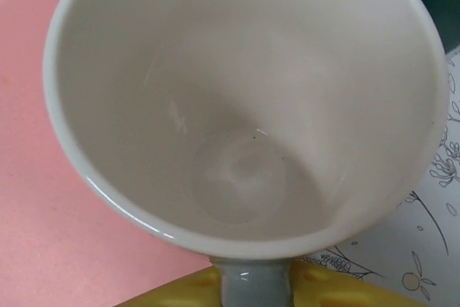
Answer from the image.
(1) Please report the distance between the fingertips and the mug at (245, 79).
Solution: 6.9 cm.
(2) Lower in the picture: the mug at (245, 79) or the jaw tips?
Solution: The jaw tips.
